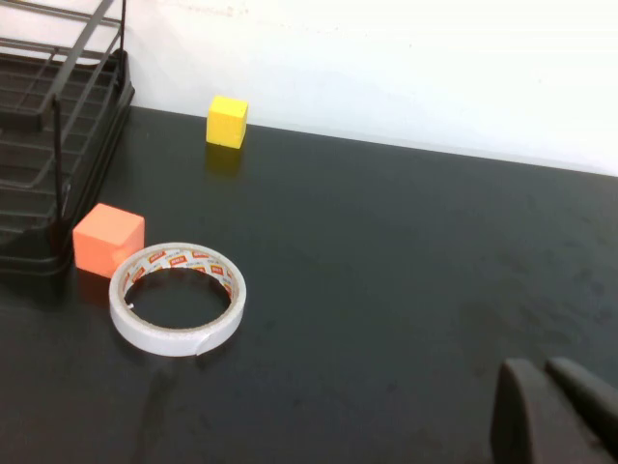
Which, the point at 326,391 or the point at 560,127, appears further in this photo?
the point at 560,127

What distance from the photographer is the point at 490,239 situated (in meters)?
0.565

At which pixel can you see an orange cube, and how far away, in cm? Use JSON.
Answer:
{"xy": [109, 238], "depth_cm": 41.8}

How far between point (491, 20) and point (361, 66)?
141 millimetres

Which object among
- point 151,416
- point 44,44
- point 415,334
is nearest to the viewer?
point 151,416

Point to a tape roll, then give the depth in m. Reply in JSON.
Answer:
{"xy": [177, 298], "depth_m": 0.433}

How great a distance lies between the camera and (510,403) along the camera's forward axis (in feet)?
0.352

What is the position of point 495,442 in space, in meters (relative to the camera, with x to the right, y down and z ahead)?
(0.037, 0.039, 0.117)

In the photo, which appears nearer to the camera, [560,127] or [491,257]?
[491,257]

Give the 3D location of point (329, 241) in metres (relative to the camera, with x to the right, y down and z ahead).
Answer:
(0.020, -0.003, 0.515)

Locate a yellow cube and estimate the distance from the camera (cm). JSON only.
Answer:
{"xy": [227, 121], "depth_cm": 58.4}

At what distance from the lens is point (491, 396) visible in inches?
16.53

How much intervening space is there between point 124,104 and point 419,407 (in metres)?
0.415

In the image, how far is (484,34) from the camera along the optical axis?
0.623m

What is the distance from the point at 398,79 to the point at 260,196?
224mm

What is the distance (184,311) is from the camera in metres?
0.425

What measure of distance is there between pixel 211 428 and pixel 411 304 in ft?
0.640

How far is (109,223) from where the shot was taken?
429 mm

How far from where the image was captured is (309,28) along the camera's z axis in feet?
2.003

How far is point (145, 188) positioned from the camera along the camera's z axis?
0.517 metres
